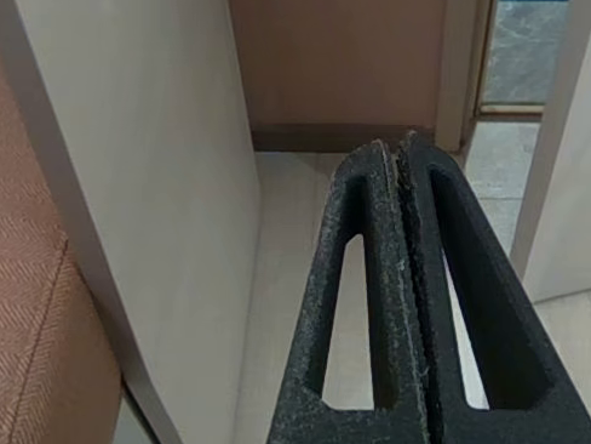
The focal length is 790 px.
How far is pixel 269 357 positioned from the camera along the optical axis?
91.5 centimetres

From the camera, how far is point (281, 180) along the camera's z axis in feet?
3.456

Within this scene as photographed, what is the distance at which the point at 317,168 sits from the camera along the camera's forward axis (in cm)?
106.5

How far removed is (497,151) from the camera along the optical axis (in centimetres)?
108.0

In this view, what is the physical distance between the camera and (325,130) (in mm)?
1092

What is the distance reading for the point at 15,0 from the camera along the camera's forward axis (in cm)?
34.2

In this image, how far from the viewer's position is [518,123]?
3.620 feet

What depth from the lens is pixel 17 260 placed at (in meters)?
0.479
